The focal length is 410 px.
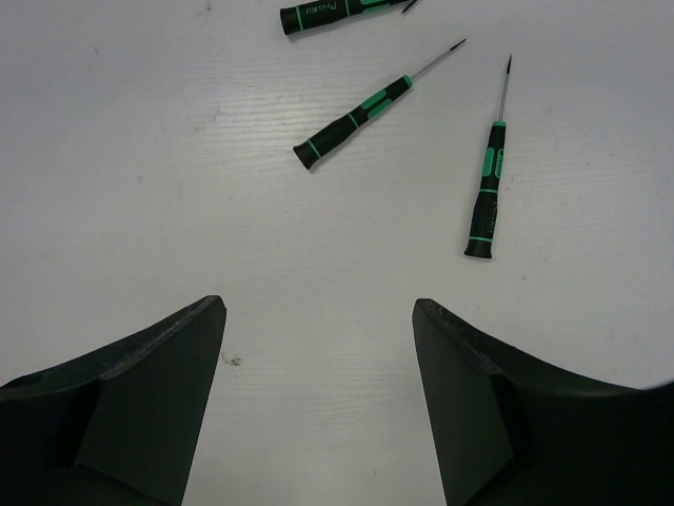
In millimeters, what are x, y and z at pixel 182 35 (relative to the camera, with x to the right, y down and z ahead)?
(-115, -171, 311)

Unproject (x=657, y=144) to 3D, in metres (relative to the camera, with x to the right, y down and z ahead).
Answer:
(0.230, -0.081, 0.289)

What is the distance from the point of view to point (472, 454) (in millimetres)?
89

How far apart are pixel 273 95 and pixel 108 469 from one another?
11.19 inches

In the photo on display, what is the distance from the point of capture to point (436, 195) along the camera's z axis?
1.000ft

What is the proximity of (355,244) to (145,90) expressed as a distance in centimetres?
20.2

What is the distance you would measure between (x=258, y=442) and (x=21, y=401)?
309 millimetres

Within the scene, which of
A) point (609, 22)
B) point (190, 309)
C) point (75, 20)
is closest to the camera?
point (190, 309)

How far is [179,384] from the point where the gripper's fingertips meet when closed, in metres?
0.056

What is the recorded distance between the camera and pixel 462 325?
0.112 meters

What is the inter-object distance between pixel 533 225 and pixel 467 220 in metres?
0.048

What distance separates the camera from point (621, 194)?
293mm

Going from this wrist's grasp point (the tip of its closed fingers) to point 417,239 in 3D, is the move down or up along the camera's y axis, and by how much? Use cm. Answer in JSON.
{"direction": "up", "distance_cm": 3.2}

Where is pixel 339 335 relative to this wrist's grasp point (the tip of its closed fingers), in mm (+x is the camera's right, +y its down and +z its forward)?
(11, 42, 171)

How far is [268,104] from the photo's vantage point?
310mm

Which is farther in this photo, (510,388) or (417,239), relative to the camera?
(417,239)

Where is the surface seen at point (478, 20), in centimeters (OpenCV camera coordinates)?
(10.4, -17.1, 29.2)

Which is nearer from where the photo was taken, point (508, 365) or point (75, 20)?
point (508, 365)

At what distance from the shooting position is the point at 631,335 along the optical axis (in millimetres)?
301

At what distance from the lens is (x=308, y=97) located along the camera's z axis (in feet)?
1.006

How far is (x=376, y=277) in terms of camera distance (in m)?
0.314

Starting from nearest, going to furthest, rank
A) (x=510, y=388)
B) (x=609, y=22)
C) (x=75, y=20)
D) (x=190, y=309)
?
(x=510, y=388) < (x=190, y=309) < (x=609, y=22) < (x=75, y=20)

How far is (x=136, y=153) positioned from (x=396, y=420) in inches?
11.53

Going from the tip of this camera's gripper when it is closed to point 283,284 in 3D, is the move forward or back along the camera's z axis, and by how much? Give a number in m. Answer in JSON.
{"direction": "forward", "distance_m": 0.171}

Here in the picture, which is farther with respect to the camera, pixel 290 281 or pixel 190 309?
pixel 290 281

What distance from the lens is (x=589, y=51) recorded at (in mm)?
287

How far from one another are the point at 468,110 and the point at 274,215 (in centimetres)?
16.3
